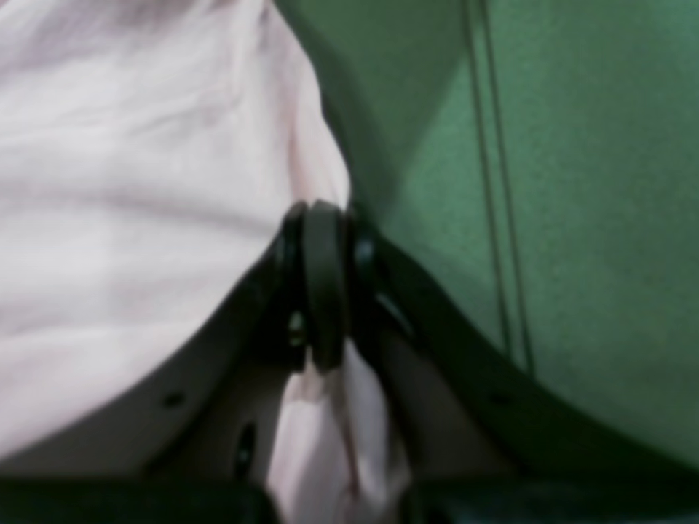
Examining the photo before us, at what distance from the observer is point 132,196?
122 mm

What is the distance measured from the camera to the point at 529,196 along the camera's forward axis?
0.352 ft

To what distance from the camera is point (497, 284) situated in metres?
0.102

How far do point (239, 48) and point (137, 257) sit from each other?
0.073m

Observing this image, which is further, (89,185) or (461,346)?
(89,185)

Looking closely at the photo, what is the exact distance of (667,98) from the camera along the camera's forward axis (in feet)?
0.365

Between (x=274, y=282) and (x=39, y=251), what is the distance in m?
0.093

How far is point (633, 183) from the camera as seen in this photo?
106 mm

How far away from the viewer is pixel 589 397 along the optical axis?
3.70 inches

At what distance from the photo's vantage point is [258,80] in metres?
0.120

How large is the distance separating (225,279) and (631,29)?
0.455 feet

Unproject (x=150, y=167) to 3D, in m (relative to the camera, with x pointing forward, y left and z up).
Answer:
(0.122, 0.062, 0.029)

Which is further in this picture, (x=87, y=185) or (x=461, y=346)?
(x=87, y=185)

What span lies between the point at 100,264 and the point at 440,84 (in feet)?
0.383

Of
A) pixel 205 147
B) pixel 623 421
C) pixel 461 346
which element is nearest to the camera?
pixel 461 346

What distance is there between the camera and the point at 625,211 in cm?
10.5

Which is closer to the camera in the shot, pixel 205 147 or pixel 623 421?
pixel 623 421

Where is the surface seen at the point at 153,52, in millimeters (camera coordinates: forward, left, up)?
(131, 65, 70)

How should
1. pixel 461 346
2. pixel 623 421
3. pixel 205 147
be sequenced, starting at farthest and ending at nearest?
pixel 205 147
pixel 623 421
pixel 461 346

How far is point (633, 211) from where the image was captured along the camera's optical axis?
104 millimetres

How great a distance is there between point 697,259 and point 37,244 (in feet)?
0.620

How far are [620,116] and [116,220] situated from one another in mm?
151

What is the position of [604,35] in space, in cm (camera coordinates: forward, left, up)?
(11.8, -7.5, 6.6)
